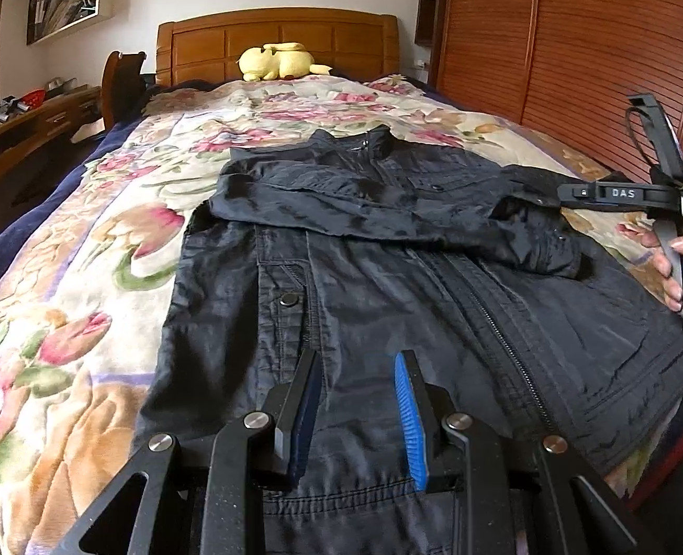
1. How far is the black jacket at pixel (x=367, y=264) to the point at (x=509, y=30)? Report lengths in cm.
It's about 137.0 centimeters.
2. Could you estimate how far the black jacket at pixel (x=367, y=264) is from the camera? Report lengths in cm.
That's 29.5 centimeters.
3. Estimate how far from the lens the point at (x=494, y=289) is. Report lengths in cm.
Roughly 26.0 centimeters from the viewpoint.
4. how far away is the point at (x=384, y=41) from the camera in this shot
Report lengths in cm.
Roughly 161.4 centimeters from the viewpoint.
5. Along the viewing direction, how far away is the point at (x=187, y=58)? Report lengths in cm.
Its depth is about 135.9 centimeters.
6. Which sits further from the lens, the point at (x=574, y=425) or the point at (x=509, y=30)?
The point at (x=509, y=30) is the more distant one.
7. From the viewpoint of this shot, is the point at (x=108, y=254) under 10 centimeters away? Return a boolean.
false
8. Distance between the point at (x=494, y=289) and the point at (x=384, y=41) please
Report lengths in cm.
My estimate is 201.4 centimeters.
